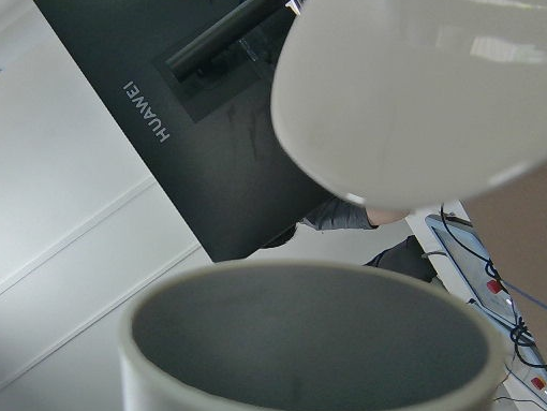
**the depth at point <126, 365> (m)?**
about 0.104 m

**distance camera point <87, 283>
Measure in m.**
about 2.576 m

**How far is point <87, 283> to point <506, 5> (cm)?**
about 264.9 cm

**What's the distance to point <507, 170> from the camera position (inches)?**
about 8.3 in

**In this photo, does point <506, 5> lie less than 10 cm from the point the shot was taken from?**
nope

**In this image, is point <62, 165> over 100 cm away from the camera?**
yep

